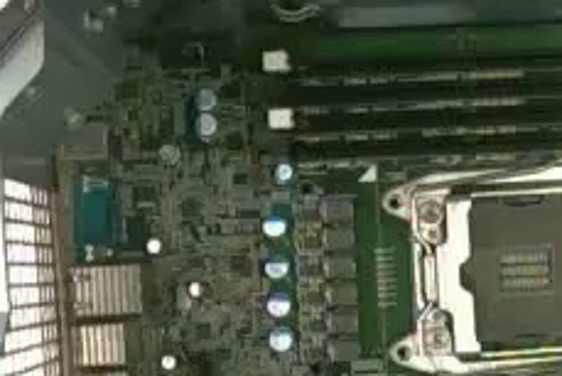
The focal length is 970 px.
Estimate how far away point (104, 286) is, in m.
0.329
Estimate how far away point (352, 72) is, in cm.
35.5
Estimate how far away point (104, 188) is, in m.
0.353
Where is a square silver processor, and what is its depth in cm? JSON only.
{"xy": [531, 259], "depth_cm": 35.9}
